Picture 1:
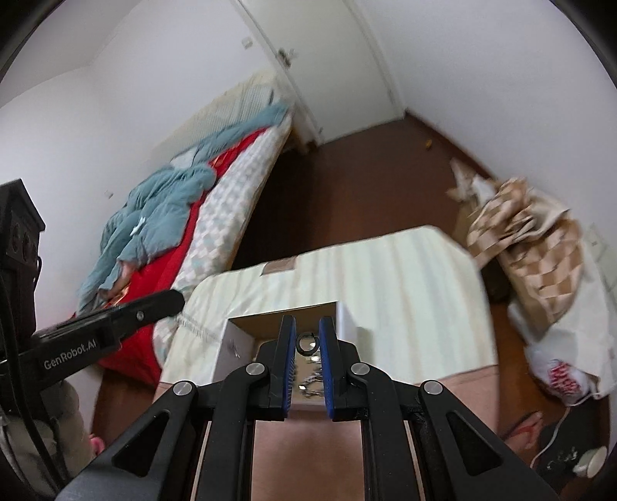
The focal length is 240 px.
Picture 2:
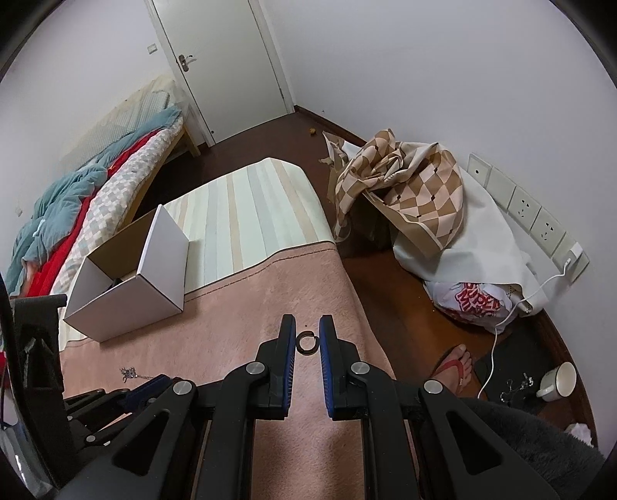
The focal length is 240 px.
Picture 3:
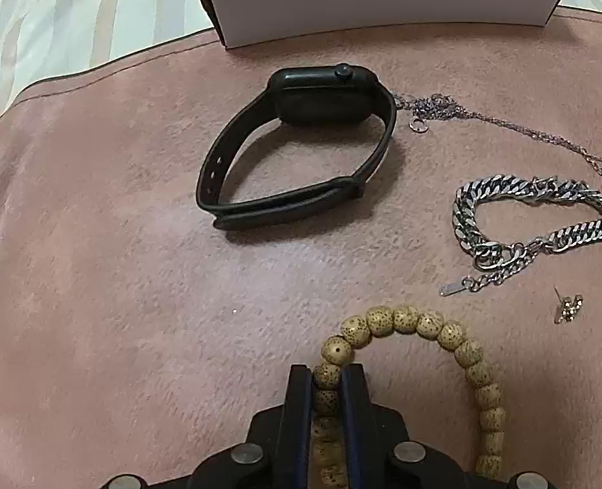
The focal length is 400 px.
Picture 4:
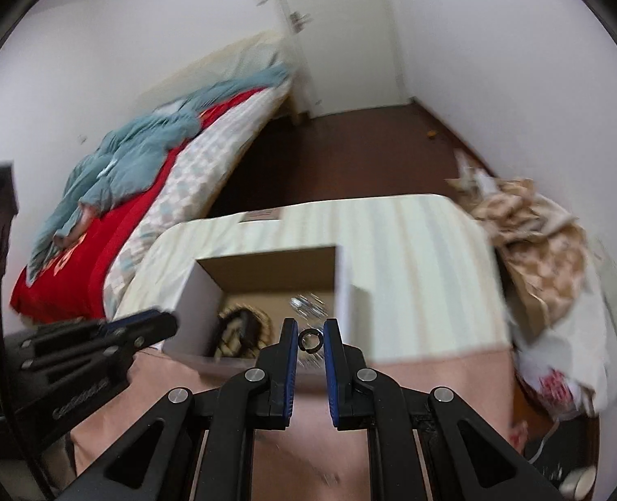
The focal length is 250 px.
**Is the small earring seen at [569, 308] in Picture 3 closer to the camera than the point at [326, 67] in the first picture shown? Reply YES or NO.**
YES

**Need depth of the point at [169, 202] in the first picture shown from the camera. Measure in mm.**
Approx. 779 mm

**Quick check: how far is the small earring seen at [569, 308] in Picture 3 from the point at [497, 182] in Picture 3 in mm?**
Approx. 58 mm

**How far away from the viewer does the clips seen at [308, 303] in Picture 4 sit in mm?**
Approx. 283 mm

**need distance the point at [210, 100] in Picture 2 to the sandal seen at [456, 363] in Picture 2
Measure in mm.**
Approx. 2523 mm

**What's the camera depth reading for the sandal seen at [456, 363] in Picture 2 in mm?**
Approx. 442 mm

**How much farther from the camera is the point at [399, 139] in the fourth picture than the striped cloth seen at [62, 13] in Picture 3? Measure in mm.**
1259 mm

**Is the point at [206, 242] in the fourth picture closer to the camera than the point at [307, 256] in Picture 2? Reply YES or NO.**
NO

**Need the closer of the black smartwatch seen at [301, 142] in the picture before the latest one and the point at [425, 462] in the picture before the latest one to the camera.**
The point at [425, 462] in the picture before the latest one

